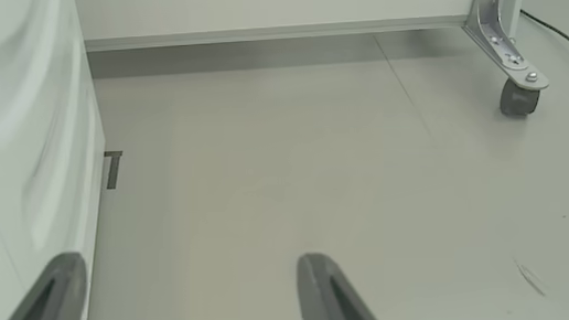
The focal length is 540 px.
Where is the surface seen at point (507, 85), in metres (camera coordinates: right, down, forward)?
(0.287, -0.093, 0.813)

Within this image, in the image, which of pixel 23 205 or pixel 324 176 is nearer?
pixel 23 205

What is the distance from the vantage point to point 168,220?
62.0cm

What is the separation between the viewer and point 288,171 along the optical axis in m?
0.705

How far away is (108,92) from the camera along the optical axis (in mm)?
837

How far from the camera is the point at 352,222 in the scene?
63.8 centimetres

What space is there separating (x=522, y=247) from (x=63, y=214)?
1.565 ft

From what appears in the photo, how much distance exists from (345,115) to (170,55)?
321 millimetres

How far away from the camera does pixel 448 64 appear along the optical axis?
3.078 feet

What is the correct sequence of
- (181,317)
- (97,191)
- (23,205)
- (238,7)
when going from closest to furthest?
1. (23,205)
2. (181,317)
3. (97,191)
4. (238,7)

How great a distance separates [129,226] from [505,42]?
59.1 cm

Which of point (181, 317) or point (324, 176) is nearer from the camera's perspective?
point (181, 317)

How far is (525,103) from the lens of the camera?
798mm

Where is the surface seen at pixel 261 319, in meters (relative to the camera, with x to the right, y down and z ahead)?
(-0.020, 0.153, 0.516)

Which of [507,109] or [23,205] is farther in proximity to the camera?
[507,109]

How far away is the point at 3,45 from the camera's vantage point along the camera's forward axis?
352 mm

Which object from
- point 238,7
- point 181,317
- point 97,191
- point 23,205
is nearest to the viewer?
point 23,205

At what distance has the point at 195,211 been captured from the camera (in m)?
0.635

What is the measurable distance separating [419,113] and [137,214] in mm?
426

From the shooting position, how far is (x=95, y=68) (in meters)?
0.888

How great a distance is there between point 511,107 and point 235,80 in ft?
1.261

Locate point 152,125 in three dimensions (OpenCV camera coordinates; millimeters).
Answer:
(-187, -53, 771)

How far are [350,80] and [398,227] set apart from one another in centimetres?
32.1
